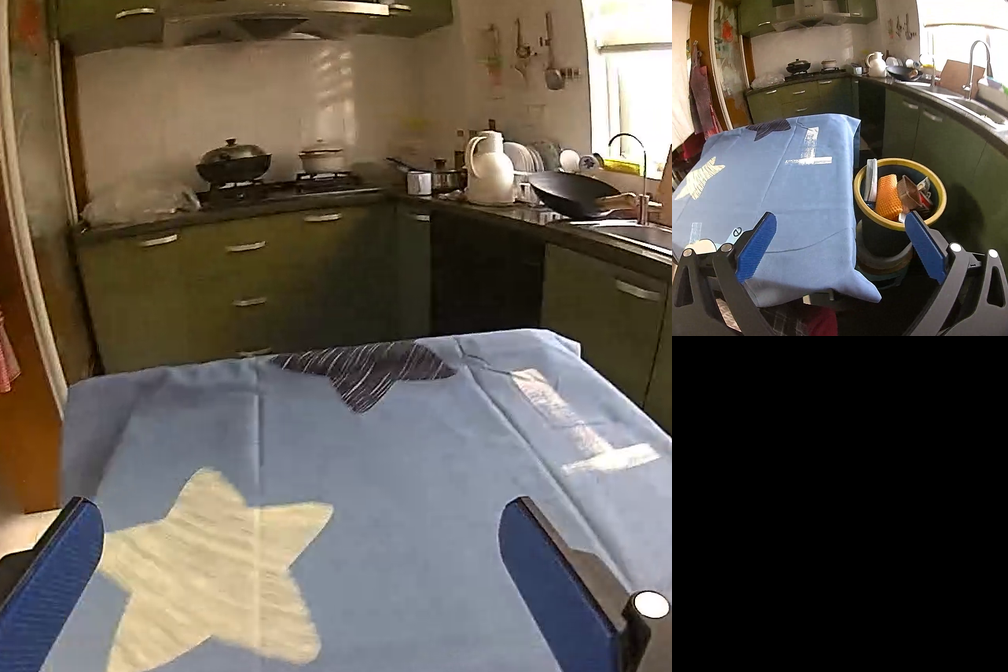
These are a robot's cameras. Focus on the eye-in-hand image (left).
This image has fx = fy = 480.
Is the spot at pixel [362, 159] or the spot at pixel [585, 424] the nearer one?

the spot at pixel [585, 424]

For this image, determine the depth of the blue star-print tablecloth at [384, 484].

40.8 cm

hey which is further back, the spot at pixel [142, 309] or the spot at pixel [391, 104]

the spot at pixel [391, 104]

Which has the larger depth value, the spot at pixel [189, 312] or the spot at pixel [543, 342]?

the spot at pixel [189, 312]

